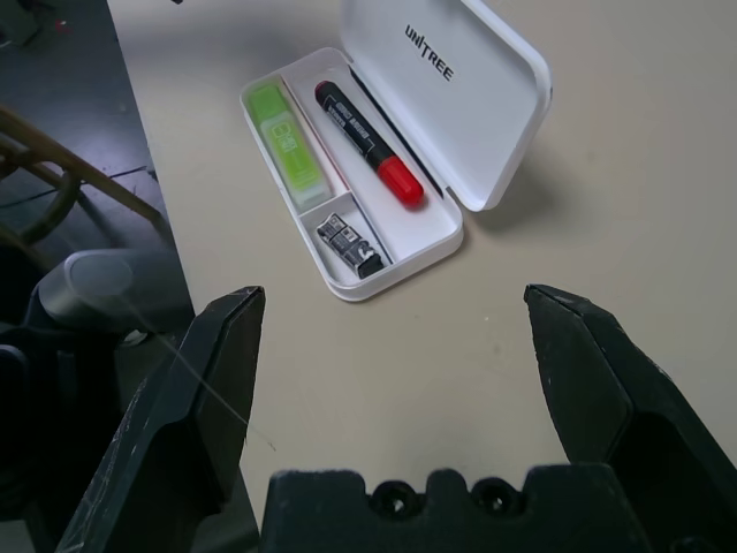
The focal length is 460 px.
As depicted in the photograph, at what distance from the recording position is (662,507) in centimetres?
7.2

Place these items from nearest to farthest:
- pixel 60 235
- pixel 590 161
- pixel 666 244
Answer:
pixel 666 244, pixel 590 161, pixel 60 235

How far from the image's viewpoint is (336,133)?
31.3 centimetres

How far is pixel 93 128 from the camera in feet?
5.31

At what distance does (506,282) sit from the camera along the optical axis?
0.812ft

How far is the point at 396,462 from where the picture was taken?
0.705 ft

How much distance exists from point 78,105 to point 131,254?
5.183 feet

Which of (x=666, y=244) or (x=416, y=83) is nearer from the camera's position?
(x=666, y=244)

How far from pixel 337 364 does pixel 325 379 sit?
10mm

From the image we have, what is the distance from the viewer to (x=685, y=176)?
25.5 cm

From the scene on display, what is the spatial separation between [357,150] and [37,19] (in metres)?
2.48

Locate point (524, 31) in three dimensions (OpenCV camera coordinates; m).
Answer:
(0.120, -0.179, 0.329)

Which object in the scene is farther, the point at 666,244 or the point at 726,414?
the point at 666,244

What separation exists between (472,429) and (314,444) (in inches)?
3.05

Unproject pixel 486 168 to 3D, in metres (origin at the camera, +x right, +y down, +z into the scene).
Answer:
(0.066, -0.056, 0.238)

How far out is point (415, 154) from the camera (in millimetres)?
286

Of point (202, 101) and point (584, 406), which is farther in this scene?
point (202, 101)

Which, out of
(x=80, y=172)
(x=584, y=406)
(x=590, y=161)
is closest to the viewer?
(x=584, y=406)

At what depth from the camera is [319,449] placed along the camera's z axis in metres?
0.22

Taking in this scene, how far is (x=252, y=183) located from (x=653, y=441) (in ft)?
0.93

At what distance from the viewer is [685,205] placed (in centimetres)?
24.7

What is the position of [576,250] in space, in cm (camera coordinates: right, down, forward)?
(11.8, -1.4, 24.8)

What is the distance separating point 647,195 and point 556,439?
5.85 inches
